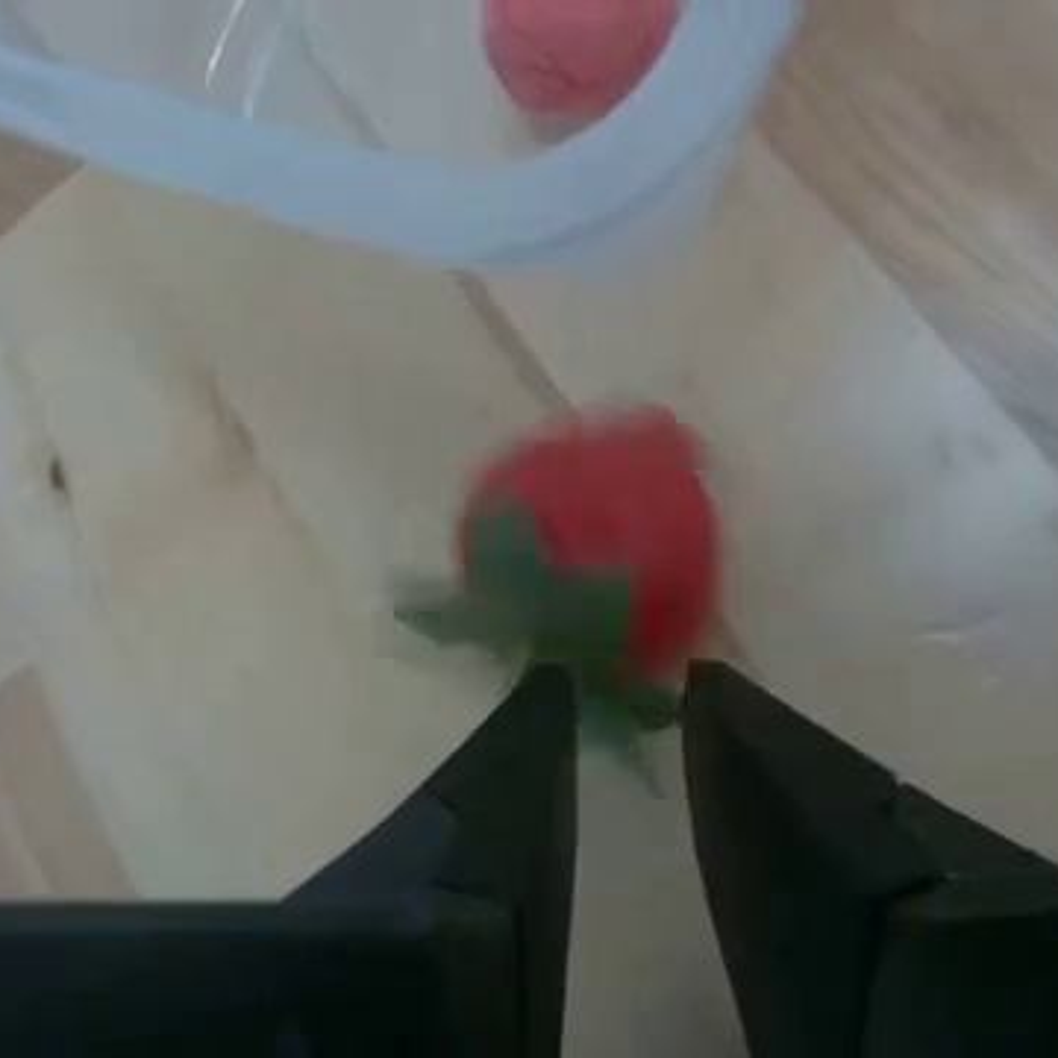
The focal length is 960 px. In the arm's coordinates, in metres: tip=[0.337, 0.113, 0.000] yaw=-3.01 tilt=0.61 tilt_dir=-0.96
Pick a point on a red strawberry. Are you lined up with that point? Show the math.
Red strawberry: at (598, 545)
Where the gripper would land if lowered straight down: (651, 698)
Gap right in the image: about -0.005 m
Gap up in the image: about 0.019 m
Image right, in the arm's axes = (cos(yaw), sin(yaw)) = (cos(-3.01), sin(-3.01)) = (-0.991, -0.131)
Image up, in the arm's axes = (-sin(yaw), cos(yaw)) = (0.131, -0.991)
Move = gap right * image right + gap up * image up = -0.005 * (-0.991, -0.131) + 0.019 * (0.131, -0.991) = (0.007, -0.018) m
New position = tip + move = (0.337, 0.113) + (0.007, -0.018) = (0.344, 0.095) m
Distance to move = sqrt(0.007^2 + (-0.018)^2) = 0.019 m
Lined up (within 0.02 m)? 0.019 < 0.02, so yes
